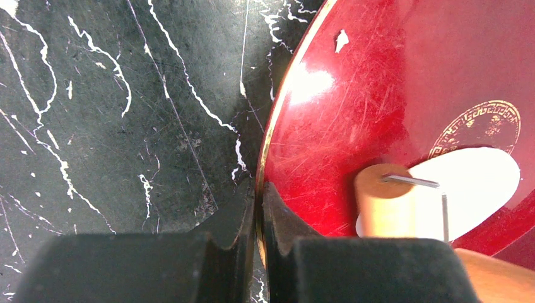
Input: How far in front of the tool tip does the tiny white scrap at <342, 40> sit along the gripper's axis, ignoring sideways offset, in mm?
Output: Looking down the gripper's axis, the fingertips are behind the tiny white scrap at <342, 40> by 35 mm.
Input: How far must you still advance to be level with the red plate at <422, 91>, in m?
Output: The gripper's remaining advance to be level with the red plate at <422, 91> is 0.036 m.
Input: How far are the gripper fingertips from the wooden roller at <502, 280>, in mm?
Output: The gap from the gripper tips to the wooden roller at <502, 280> is around 124 mm.
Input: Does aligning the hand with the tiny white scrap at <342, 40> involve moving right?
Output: yep
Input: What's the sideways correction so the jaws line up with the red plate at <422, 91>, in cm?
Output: The lateral offset of the red plate at <422, 91> from the gripper fingertips is 8.8 cm to the right.
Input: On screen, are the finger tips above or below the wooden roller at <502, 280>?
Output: In the picture, the finger tips are above the wooden roller at <502, 280>.
